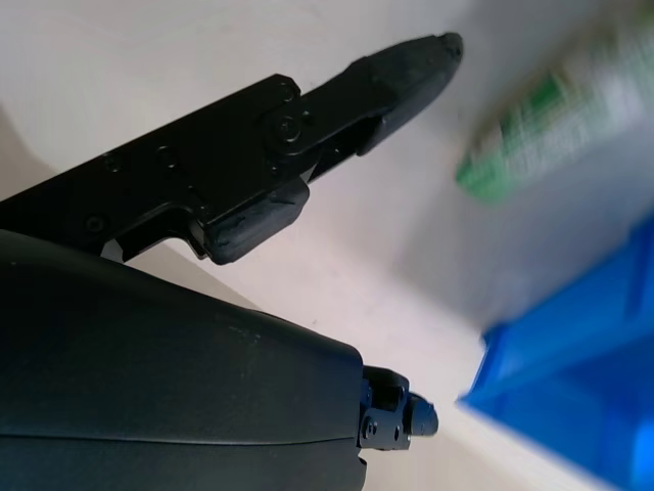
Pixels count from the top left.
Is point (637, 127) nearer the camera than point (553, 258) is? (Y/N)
Y
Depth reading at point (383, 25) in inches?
7.9 inches
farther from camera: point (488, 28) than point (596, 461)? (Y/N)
N
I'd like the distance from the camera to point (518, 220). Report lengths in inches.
10.1 inches
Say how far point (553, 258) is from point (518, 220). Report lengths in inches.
1.5 inches
